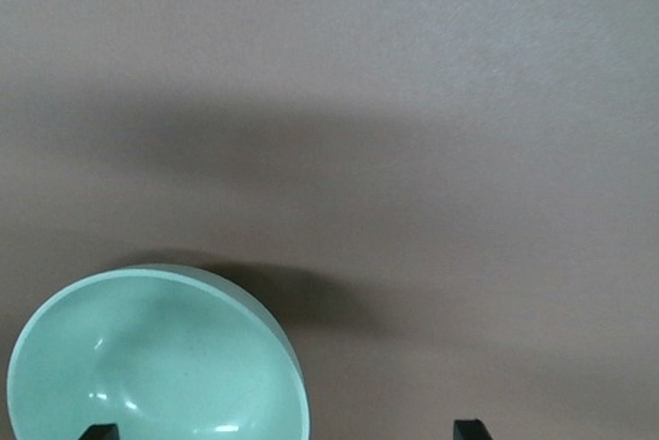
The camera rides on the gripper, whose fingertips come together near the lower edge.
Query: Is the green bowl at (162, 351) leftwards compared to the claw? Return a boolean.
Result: True
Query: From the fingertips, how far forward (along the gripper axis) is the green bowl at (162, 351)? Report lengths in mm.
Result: I'd say 125 millimeters.
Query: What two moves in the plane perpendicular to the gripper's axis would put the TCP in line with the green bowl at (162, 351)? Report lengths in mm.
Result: It's 72 millimeters to the left and 21 millimeters down in the gripper's frame.
